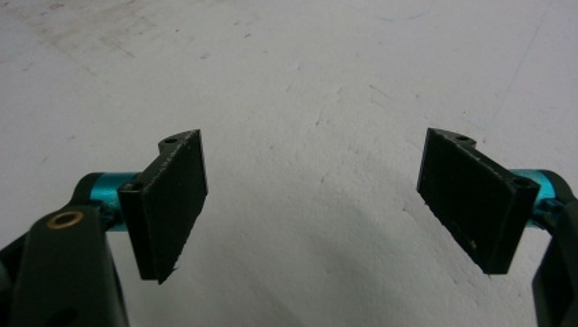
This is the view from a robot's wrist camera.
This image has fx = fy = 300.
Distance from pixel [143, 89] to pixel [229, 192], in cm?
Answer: Just about 7.9 centimeters.
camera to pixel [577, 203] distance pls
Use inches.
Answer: I'd estimate 2.8 inches.
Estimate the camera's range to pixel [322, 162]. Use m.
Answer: It's 0.137 meters away.
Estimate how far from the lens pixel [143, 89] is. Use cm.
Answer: Roughly 15.6 centimeters from the viewpoint.
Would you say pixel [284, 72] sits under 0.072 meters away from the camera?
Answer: nope
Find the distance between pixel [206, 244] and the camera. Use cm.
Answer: 11.4 centimeters or so.
